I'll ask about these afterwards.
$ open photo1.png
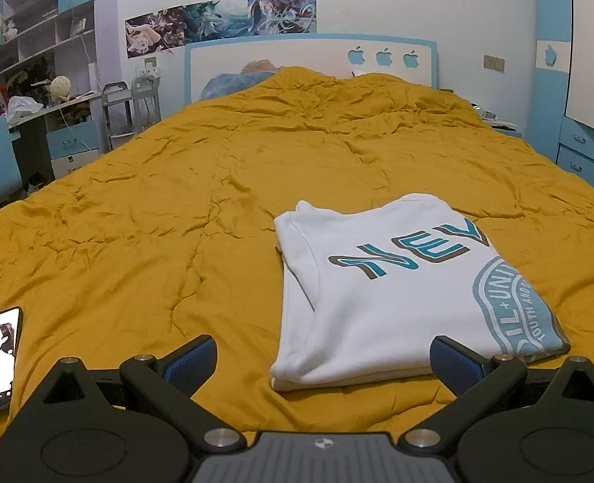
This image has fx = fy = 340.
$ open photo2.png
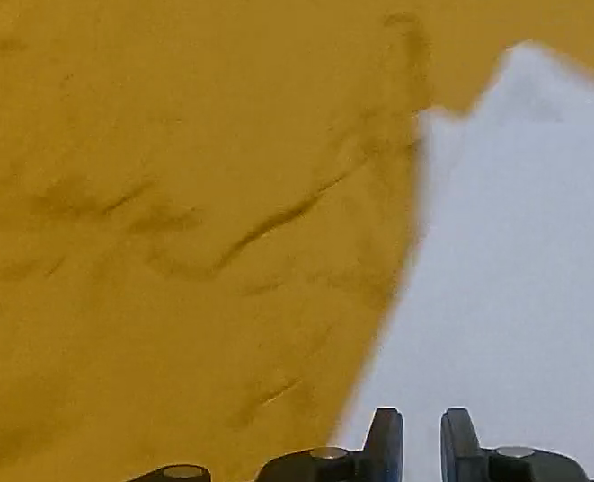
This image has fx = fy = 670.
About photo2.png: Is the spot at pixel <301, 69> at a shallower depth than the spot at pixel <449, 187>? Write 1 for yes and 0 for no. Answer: 0
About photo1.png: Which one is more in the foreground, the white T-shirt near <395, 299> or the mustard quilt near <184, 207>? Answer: the white T-shirt
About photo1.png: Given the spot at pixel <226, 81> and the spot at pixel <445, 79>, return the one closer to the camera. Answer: the spot at pixel <226, 81>
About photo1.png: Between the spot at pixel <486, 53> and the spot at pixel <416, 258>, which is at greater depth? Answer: the spot at pixel <486, 53>
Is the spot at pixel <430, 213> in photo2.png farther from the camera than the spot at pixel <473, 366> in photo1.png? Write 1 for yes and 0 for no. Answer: 1
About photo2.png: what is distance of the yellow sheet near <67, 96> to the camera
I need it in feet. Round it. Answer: 1 foot
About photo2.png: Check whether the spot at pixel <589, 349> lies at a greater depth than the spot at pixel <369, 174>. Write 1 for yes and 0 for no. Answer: 0
